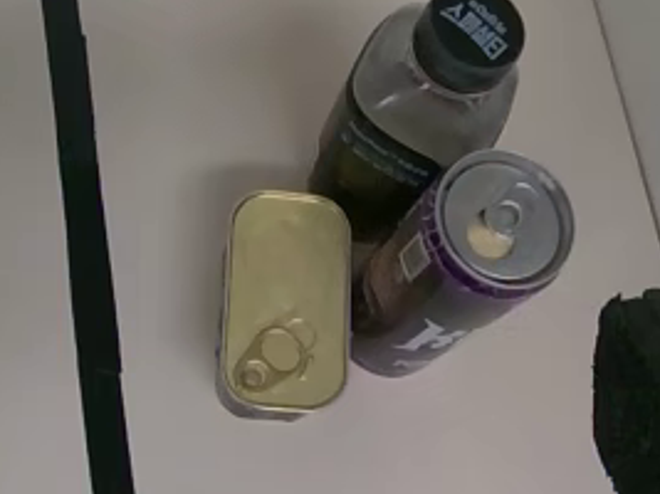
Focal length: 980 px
Query: Using clock directions with 12 straight ahead, is the black cap at pixel (468, 38) nearer 9 o'clock or 3 o'clock for someone behind the camera facing the same way?
Result: 3 o'clock
Query: To move the black cap at pixel (468, 38) off the picture by the shortest route, should it be slid right or left?
Result: Right
